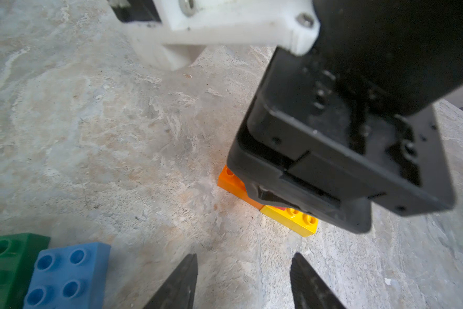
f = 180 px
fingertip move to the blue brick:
10.7 cm to the left, 2.3 cm down, 0.0 cm forward
